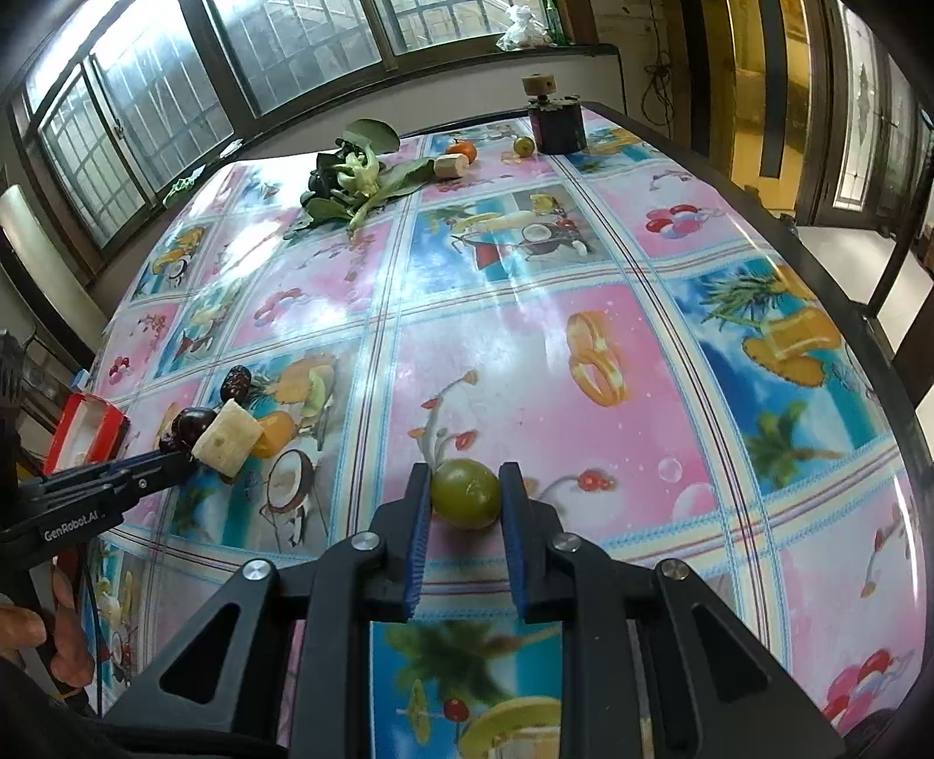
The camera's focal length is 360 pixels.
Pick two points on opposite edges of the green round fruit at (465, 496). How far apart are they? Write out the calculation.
True size ≈ 2.3 cm
Opposite edges: (465, 458), (465, 529)
Apparent size = 529 - 458 = 71 px
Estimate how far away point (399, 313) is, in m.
0.20
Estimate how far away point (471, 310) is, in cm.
18.9
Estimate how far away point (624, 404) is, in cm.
13.4
